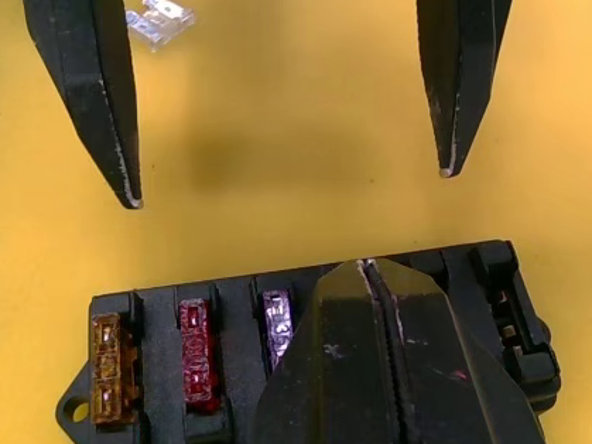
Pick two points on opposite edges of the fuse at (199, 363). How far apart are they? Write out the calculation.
Actual span ~ 2.1 cm
Opposite edges: (196, 299), (203, 413)
Apparent span = sqrt((203 - 196)**2 + (413 - 299)**2) = 114 px
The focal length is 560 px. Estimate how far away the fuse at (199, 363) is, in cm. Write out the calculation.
Depth = focal length * actual span / apparent span = 560 * 2.1 / 114 = 10.3 cm
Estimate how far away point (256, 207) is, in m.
0.142
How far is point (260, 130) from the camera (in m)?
0.151
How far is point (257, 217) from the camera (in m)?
0.141
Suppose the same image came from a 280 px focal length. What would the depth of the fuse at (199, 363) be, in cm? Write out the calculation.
Depth = focal length * actual span / apparent span = 280 * 2.1 / 114 = 5.2 cm
